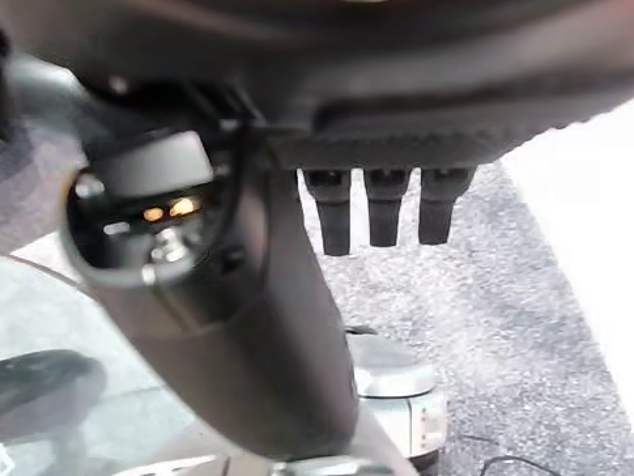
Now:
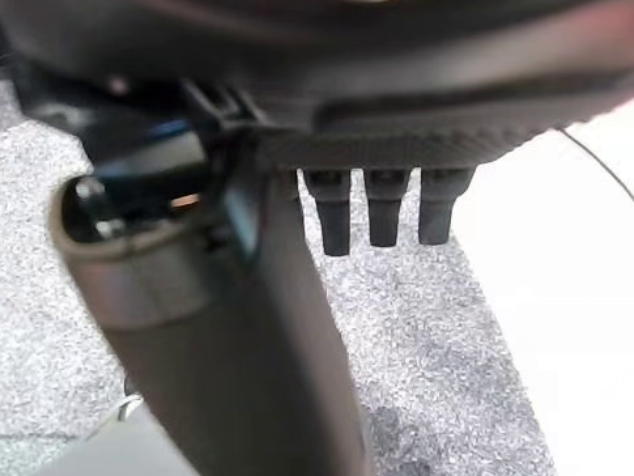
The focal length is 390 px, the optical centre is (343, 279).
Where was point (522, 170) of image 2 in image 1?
[594, 132]
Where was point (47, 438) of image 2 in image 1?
hidden
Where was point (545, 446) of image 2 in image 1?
[618, 395]
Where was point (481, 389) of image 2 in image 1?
[554, 344]
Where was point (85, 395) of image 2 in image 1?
hidden
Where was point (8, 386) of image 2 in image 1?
hidden
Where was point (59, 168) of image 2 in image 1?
hidden
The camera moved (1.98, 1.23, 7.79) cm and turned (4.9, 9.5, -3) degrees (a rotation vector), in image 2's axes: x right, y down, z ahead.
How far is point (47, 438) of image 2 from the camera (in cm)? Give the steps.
Same point in image 1: hidden, so can't triangulate
Depth by eye: about 45.8 cm
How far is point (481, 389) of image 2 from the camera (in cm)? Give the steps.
Same point in image 1: (554, 344)
Lens distortion: small
Corrected for the turn = (554, 344) rotated by (-4.9, -9.5, 3) degrees = (475, 382)
Disparity in y = 382 - 389 = -7 px, too small to triangulate
Depth by eye: about 52.1 cm
